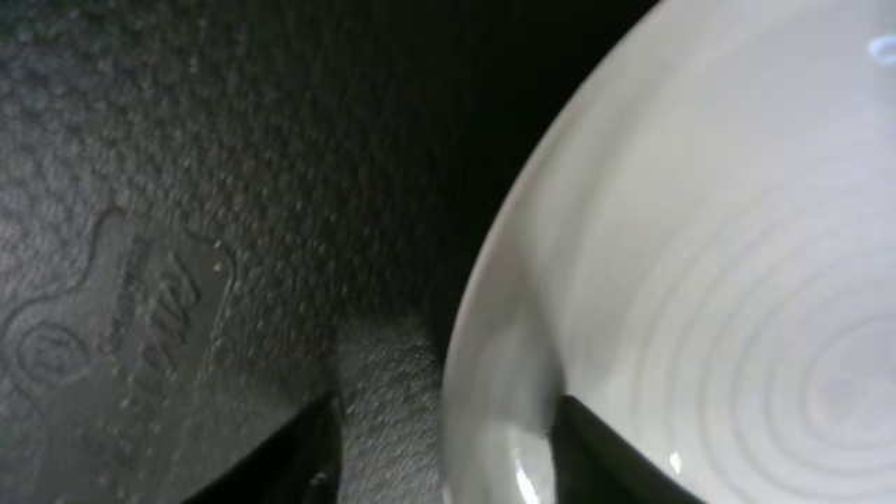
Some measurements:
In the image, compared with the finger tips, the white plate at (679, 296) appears higher.
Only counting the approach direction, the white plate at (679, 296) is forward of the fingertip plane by 1.1 centimeters.
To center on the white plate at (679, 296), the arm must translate right.
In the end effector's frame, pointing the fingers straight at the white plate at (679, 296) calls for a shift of 4.9 centimeters right and 2.3 centimeters up.
